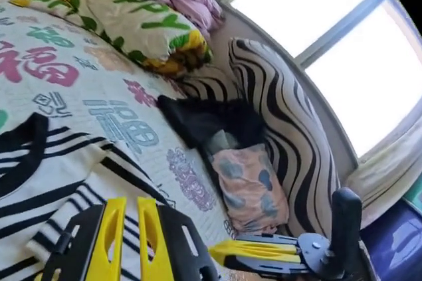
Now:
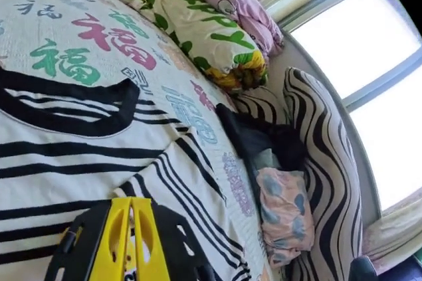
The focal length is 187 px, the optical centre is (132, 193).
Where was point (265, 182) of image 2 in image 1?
[222, 167]
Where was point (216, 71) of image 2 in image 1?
[154, 61]
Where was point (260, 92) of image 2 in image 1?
[205, 71]
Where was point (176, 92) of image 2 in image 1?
[102, 101]
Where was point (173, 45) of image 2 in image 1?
[104, 45]
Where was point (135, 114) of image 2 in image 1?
[46, 150]
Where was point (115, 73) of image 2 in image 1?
[26, 106]
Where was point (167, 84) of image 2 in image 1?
[91, 95]
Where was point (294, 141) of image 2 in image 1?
[248, 114]
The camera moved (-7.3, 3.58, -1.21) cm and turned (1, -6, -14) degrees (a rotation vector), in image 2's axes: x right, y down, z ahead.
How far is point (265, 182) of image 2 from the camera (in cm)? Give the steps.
Same point in image 1: (222, 167)
Lens distortion: too large to triangulate
Estimated depth ~ 42.7 cm
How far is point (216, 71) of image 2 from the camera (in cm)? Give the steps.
Same point in image 1: (154, 61)
Lens distortion: too large to triangulate
Estimated depth ~ 58.6 cm
